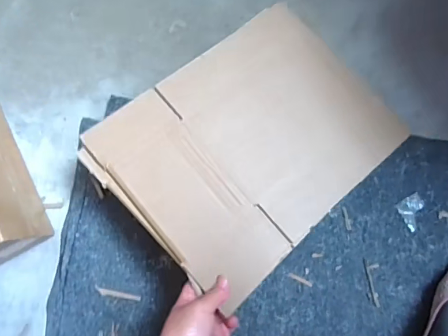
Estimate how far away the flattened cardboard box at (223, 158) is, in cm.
59.0
